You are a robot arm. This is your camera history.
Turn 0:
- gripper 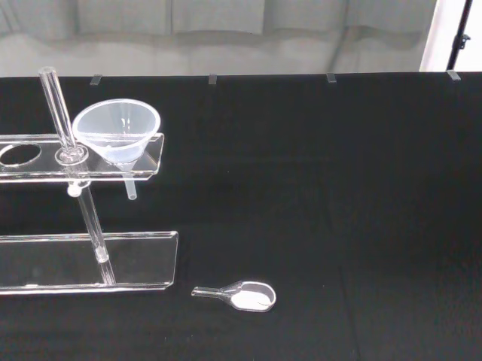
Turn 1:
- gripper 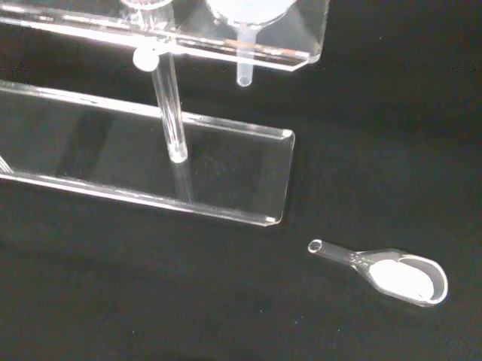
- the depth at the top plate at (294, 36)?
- 0.236 meters
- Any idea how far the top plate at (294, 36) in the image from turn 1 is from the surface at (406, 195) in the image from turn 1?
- 0.222 meters
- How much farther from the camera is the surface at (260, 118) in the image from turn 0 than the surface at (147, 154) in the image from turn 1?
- 0.505 meters
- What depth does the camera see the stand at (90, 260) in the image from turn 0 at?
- 0.636 meters
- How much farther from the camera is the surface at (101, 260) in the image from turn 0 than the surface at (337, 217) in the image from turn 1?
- 0.233 meters
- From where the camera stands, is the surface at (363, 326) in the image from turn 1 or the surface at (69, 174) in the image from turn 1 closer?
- the surface at (363, 326) in the image from turn 1
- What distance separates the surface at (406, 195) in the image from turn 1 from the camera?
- 0.404 meters
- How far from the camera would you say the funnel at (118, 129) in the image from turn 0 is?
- 0.524 meters
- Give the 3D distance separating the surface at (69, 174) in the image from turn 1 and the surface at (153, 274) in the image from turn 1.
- 0.121 meters
